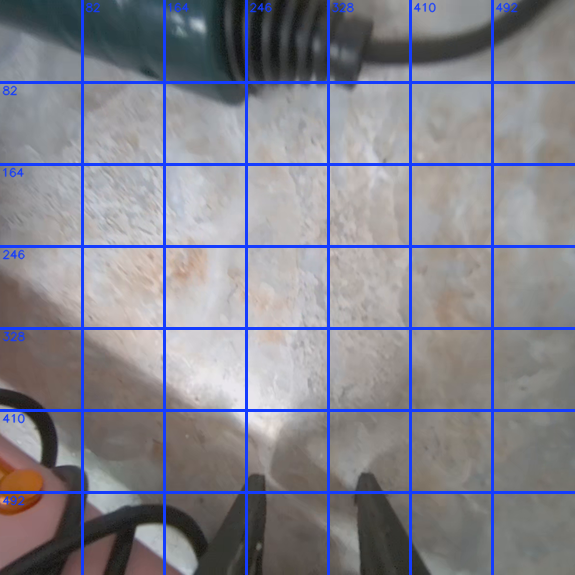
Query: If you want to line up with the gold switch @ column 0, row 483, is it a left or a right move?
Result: left
